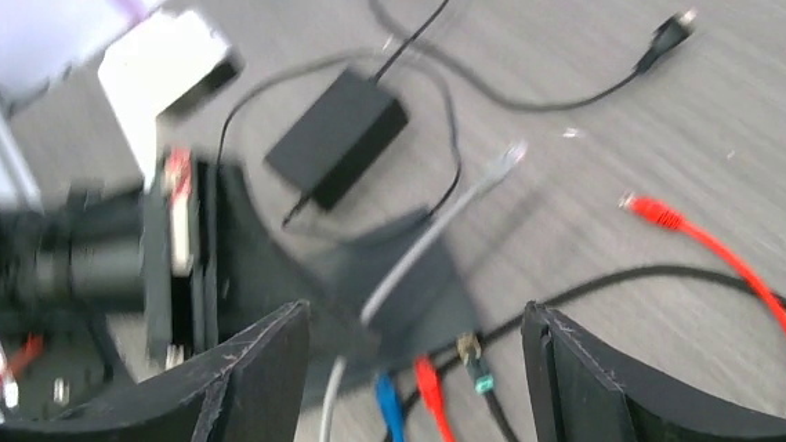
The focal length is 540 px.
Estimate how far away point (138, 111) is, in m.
0.224
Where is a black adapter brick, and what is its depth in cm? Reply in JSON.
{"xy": [357, 116], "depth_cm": 41.2}
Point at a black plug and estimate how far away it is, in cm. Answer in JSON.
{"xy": [676, 29], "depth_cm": 39.3}
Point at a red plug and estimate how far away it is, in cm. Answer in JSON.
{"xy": [651, 209], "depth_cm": 36.1}
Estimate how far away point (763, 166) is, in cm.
36.7
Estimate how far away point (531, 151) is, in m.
0.409
